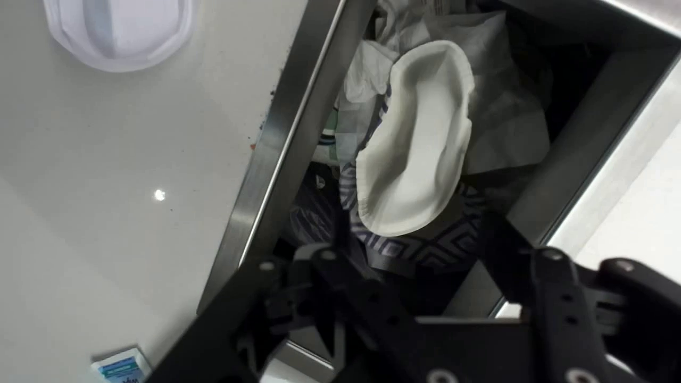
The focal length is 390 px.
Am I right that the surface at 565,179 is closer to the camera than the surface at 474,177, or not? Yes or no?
yes
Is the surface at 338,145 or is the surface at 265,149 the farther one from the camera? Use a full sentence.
Of the surface at 338,145 and the surface at 265,149, the one with the larger depth is the surface at 338,145.
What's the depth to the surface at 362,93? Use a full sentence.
The range from the camera to the surface at 362,93 is 0.373 meters.
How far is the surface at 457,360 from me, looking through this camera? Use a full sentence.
The camera sees the surface at 457,360 at a depth of 0.082 meters.
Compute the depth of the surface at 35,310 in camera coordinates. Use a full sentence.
In camera coordinates, the surface at 35,310 has a depth of 0.313 meters.
